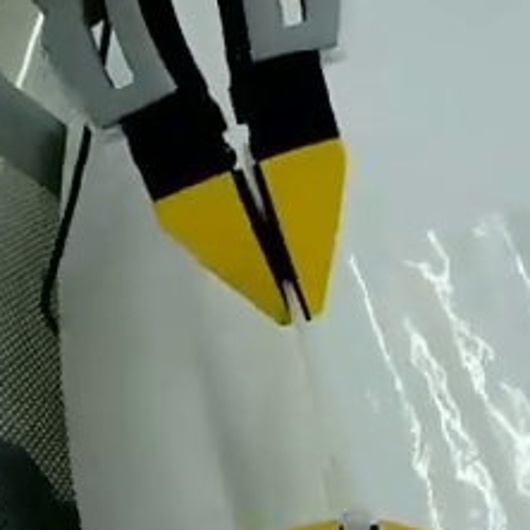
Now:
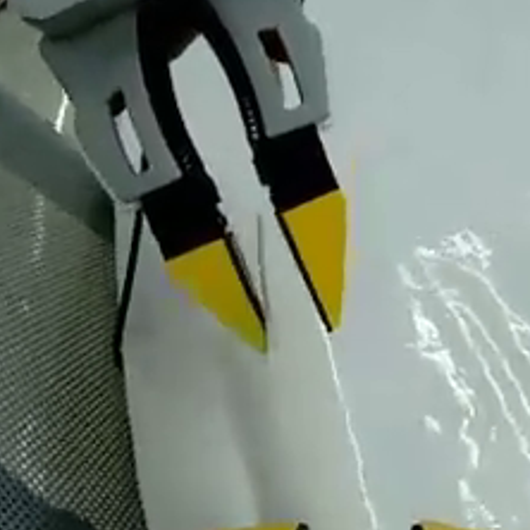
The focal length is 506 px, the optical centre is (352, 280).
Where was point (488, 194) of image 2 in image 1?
[457, 191]
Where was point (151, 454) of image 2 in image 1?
[97, 435]
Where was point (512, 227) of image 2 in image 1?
[476, 231]
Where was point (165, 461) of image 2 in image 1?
[111, 444]
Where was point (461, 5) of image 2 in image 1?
out of view
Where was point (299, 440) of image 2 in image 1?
[240, 435]
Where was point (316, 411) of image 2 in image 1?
[258, 408]
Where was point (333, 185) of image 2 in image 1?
moved
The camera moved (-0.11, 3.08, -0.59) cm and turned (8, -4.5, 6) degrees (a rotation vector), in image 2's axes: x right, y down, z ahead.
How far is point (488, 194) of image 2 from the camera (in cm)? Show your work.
In image 1: (457, 191)
Lens distortion: small
With the camera's turn undone = (457, 191) rotated by (-8, 4.5, -6) degrees = (491, 249)
Disparity in y = 249 - 194 = 55 px
Pixels from centre = 249 - 280 = -31 px
Depth = (focal length · move down - pixels from centre · move ahead) / disparity = (506 · 3.08 - (-31) · (-0.59)) / 55 = (1558.48 - 18.29) / 55 = 1540.19 / 55 = 28.0 cm
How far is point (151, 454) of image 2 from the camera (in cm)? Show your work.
In image 1: (97, 435)
Lens distortion: too large to triangulate
Depth by eye ≈ 19.6 cm
